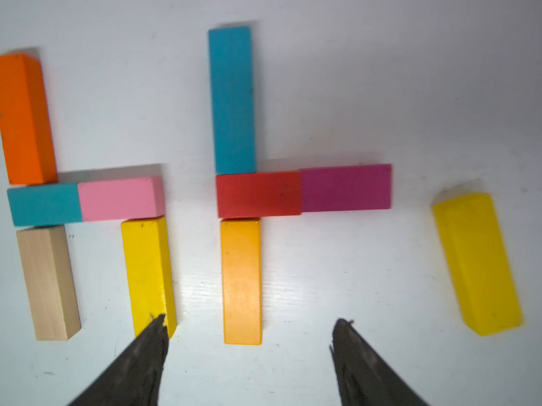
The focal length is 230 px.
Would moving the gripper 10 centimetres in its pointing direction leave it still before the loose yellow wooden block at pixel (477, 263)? no
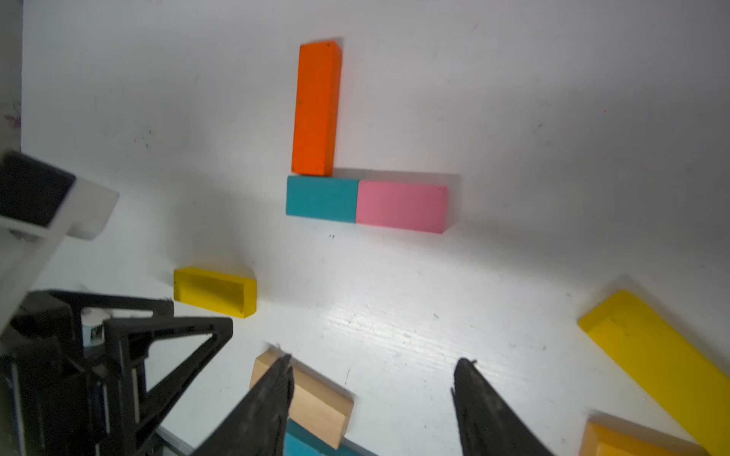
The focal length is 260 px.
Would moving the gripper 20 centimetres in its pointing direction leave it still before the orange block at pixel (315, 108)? no
